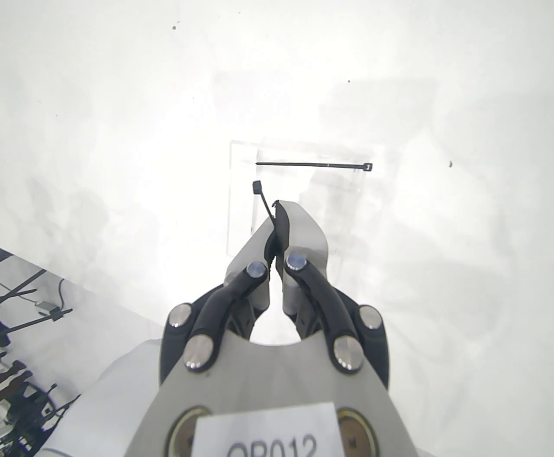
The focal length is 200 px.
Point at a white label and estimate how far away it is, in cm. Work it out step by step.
Position in the image: (306, 430)
Opposite edges: (195, 429), (339, 429)
Apparent span = 339 - 195 = 144 px
Actual span ≈ 3.3 cm
Distance from the camera = focal length * actual span / apparent span = 200 * 3.3 / 144 = 4.6 cm
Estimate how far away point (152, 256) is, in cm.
25.4
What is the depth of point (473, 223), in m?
0.143
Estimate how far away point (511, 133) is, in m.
0.122
